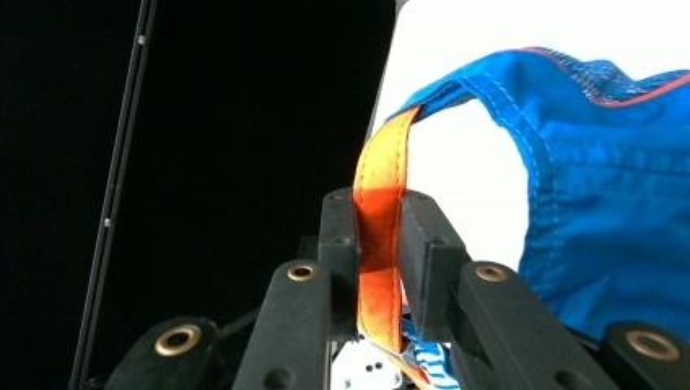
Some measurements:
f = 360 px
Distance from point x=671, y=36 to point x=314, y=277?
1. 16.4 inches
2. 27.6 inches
1.
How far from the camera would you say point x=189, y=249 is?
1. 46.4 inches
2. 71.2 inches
1.
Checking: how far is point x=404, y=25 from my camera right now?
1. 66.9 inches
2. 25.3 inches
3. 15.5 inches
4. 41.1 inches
2.
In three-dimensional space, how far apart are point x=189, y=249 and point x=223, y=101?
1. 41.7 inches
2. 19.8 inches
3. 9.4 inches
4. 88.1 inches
2.
